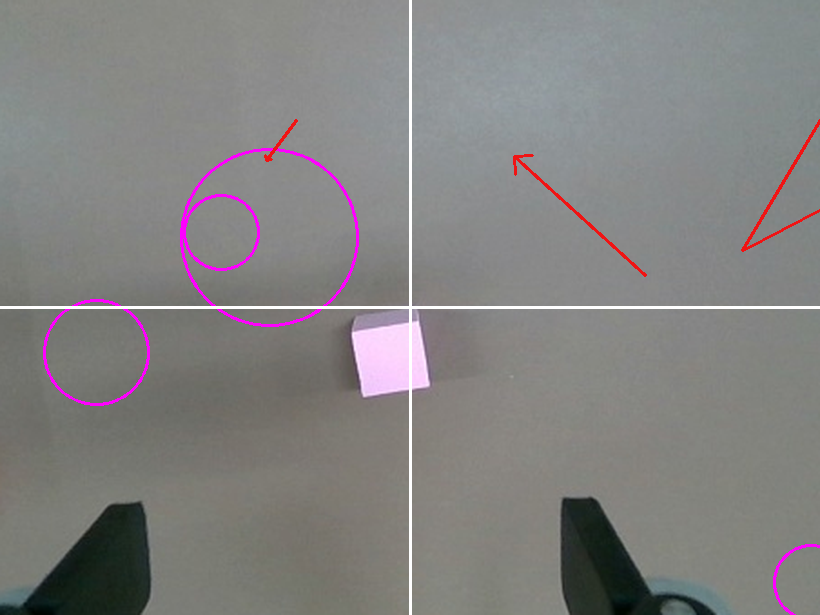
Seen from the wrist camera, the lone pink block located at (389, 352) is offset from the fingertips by 4 mm right.
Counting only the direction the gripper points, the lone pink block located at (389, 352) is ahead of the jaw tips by 442 mm.
